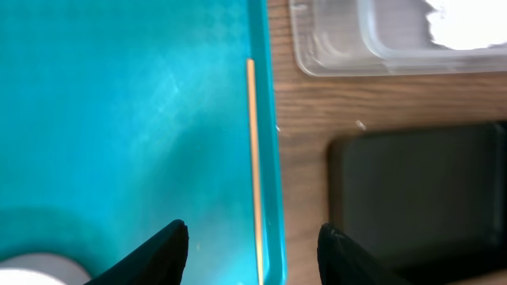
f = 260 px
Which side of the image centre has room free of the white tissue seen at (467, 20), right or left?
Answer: left
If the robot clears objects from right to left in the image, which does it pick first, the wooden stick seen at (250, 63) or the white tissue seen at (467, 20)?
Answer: the white tissue
